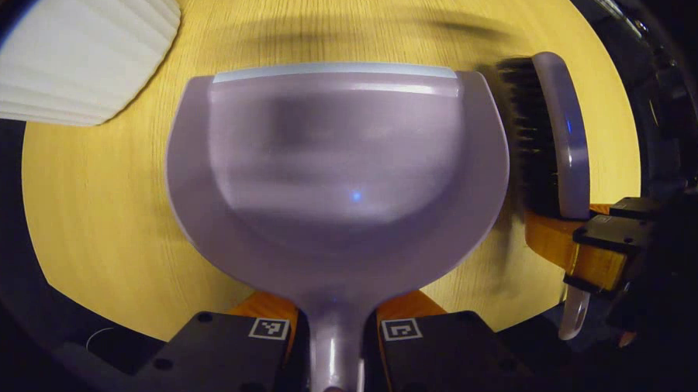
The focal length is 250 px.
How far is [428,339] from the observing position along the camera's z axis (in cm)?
7.0

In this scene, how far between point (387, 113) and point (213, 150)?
0.12 meters

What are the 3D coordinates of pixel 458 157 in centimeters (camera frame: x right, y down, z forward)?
(7.4, -2.8, 15.4)

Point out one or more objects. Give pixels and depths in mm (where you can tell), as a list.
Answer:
- pale lilac dustpan (336, 165): 155 mm
- white ribbed garbage bin (77, 60)
- small broom (558, 134)
- yellow desktop (96, 204)

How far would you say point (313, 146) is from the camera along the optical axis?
154 millimetres

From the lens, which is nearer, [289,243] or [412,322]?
[412,322]

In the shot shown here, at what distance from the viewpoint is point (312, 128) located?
0.15 m

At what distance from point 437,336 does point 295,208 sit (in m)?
0.12

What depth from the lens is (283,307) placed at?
0.10 m

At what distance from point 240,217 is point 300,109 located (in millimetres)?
89

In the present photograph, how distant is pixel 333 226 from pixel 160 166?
0.16 m

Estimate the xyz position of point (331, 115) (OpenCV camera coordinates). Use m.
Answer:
(-0.011, -0.059, 0.150)

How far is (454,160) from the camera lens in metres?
0.15

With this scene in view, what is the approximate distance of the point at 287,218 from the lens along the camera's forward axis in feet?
0.51

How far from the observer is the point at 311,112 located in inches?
5.89

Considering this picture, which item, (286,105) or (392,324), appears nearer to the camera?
(392,324)

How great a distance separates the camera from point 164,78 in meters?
0.16
